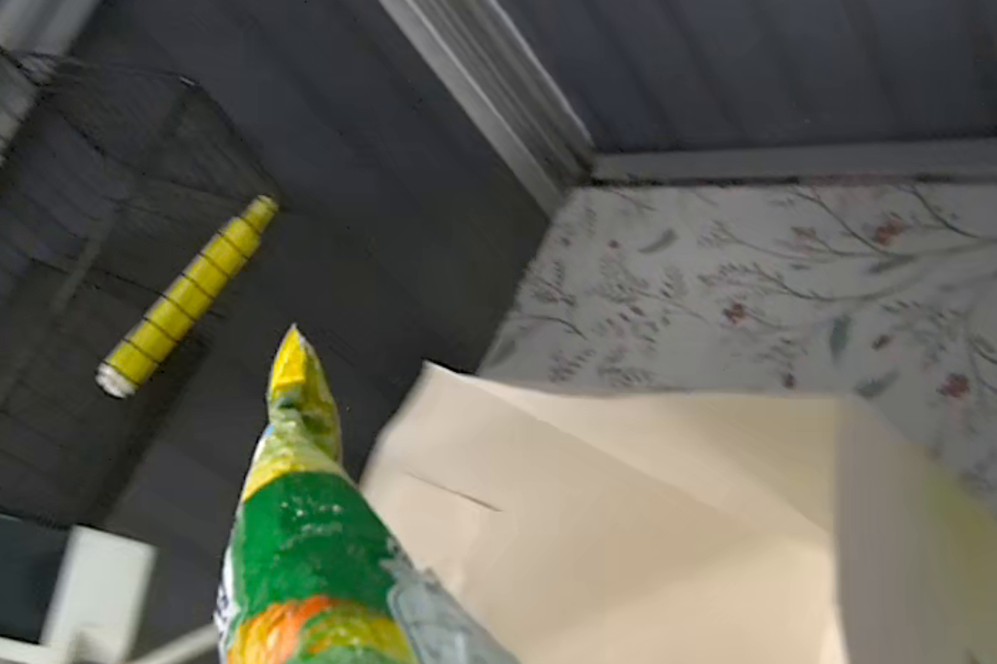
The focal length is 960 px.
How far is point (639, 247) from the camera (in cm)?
68.2
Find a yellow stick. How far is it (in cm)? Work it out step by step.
Location: (188, 297)
Edges: (105, 393), (275, 202)
Apparent size = sqrt((275 - 105)**2 + (393 - 202)**2) = 256 px
Physical size ~ 12.0 cm
Distance from the camera = focal length * physical size / apparent size = 960 * 12.0 / 256 = 45.0 cm
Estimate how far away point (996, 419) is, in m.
0.472
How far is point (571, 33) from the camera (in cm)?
67.9
